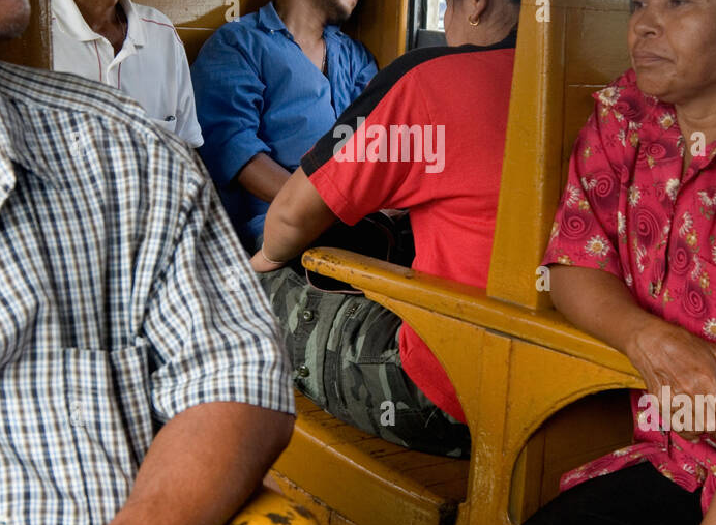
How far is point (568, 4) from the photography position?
182 cm

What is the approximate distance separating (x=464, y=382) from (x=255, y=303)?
67 cm

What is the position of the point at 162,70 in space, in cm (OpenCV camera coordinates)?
(-60, -59, 350)

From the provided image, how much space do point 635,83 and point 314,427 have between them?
3.03ft

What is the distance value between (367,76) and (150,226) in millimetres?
3071

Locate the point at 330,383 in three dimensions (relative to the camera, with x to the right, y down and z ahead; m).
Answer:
(-0.05, 0.24, 2.29)

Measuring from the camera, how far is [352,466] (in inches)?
84.5

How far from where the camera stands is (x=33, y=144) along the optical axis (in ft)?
4.29

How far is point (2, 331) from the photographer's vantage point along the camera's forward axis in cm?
119

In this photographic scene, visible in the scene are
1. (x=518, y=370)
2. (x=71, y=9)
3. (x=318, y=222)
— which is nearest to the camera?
(x=518, y=370)

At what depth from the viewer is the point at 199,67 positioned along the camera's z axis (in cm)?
380

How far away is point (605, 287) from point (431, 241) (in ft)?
1.88

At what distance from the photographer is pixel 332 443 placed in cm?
221

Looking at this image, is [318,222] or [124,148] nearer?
[124,148]

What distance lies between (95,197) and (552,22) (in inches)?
33.5

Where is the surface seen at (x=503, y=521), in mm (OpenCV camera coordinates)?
(240, 425, 1895)

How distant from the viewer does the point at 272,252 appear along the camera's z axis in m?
2.35

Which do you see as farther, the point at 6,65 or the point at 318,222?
the point at 318,222

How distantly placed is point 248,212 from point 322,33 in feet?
2.86

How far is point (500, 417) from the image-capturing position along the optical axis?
1886 mm

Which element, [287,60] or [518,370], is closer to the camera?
[518,370]

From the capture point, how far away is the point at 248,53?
379 centimetres

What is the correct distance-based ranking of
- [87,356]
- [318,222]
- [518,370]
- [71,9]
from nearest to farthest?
[87,356]
[518,370]
[318,222]
[71,9]
